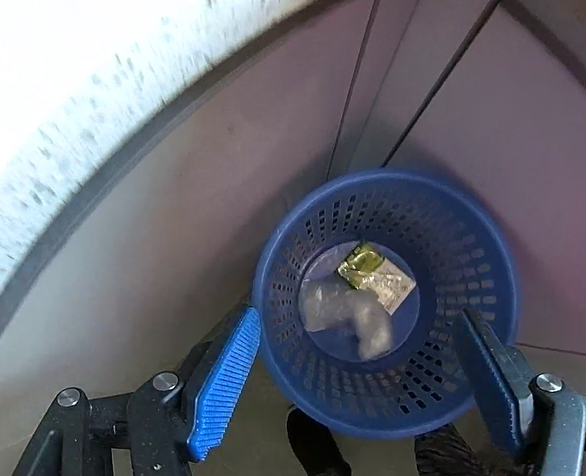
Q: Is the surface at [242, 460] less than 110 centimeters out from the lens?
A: yes
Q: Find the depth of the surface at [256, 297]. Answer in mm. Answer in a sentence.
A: The surface at [256, 297] lies at roughly 301 millimeters from the camera.
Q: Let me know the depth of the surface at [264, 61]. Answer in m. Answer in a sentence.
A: The surface at [264, 61] appears at a camera distance of 0.156 meters.
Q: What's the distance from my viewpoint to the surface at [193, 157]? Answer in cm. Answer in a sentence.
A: Measured from the camera, the surface at [193, 157] is 17.6 centimeters away.
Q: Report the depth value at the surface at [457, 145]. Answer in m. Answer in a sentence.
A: The estimated depth of the surface at [457, 145] from the camera is 0.291 meters.
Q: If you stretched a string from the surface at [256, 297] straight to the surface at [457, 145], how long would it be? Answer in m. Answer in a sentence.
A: distance from the surface at [256, 297] to the surface at [457, 145] is roughly 0.224 meters
